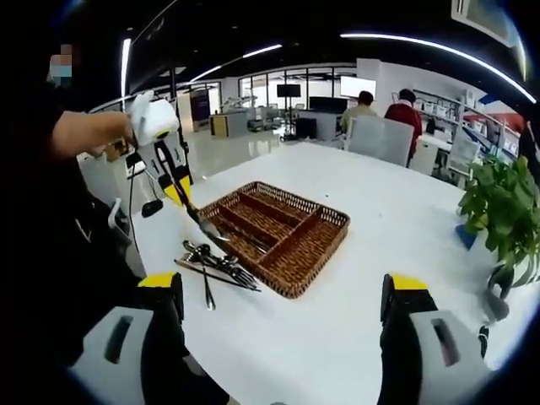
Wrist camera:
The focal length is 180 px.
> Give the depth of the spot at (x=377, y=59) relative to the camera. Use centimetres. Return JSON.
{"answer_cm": 331.0}
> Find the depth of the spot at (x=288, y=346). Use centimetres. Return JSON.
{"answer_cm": 21.8}
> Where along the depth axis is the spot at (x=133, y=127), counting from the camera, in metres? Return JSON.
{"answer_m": 0.184}
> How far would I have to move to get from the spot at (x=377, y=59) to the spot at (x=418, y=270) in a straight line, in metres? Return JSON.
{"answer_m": 5.556}
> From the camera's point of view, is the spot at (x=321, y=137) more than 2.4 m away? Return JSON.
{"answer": true}
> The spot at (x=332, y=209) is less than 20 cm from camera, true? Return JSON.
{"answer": false}
